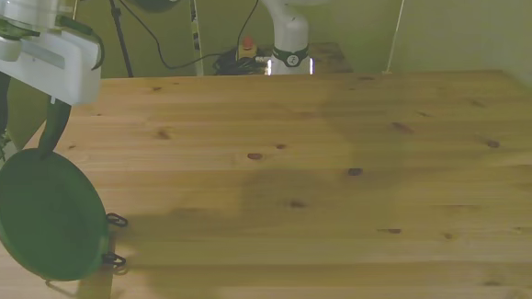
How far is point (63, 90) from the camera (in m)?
0.417
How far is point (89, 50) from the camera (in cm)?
41.2
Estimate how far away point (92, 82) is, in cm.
42.7
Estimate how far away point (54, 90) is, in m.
0.422
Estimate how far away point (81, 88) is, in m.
0.414
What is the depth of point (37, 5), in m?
0.398
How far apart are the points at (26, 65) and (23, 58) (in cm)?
1.0
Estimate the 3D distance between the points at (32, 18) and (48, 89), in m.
0.083
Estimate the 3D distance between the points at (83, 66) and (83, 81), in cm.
1.8
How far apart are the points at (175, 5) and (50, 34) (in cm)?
15.4
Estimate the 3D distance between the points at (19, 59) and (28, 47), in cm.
2.0
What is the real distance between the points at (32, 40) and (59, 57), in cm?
4.5
